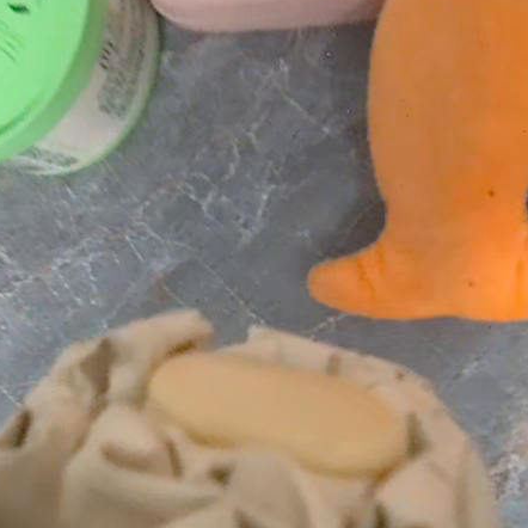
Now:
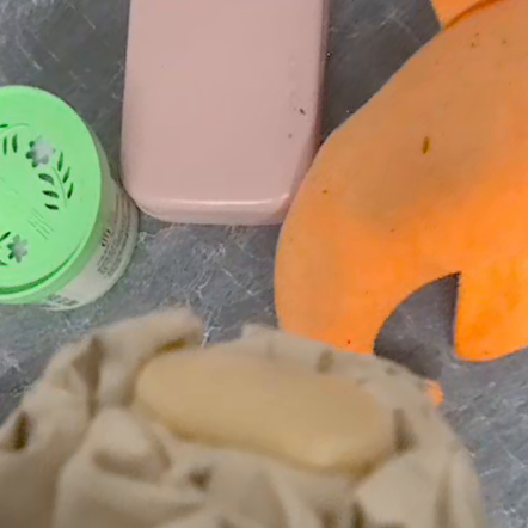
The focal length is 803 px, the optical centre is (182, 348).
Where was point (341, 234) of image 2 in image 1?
[485, 11]
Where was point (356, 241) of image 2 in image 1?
[512, 21]
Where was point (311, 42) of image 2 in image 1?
out of view
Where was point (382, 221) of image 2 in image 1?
out of view
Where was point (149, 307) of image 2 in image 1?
[181, 162]
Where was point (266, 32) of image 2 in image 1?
out of view
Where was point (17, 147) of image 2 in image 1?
out of view
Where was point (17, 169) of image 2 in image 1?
out of view
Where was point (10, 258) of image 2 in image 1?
out of view
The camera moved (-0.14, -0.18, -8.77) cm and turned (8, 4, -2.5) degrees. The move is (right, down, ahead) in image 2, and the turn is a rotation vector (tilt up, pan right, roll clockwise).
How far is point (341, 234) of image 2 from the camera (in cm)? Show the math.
Match in image 1: (485, 11)
Lens distortion: small, but non-square pixels can throw off triangulation
Depth by eye: about 24.5 cm
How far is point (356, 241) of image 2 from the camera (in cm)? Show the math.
Match in image 1: (512, 21)
Lens distortion: small, but non-square pixels can throw off triangulation
Depth by eye: about 24.4 cm
